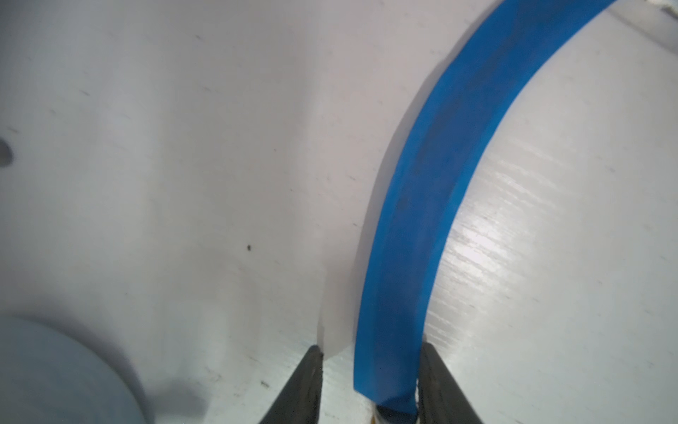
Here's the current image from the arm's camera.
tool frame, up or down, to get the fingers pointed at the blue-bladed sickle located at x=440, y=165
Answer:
Up.
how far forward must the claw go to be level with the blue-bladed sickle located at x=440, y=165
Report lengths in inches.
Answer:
0.4 inches forward.
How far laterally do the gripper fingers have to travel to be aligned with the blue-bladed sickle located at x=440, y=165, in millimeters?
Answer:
22 millimeters right.
